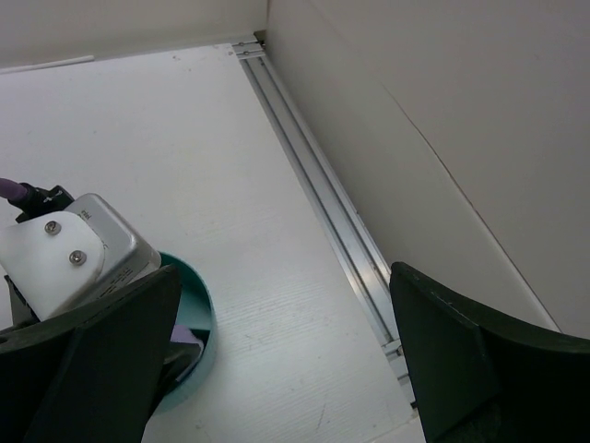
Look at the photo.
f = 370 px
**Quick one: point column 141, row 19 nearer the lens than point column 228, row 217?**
No.

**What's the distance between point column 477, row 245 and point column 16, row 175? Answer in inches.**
23.2

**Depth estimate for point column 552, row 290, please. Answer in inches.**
12.2

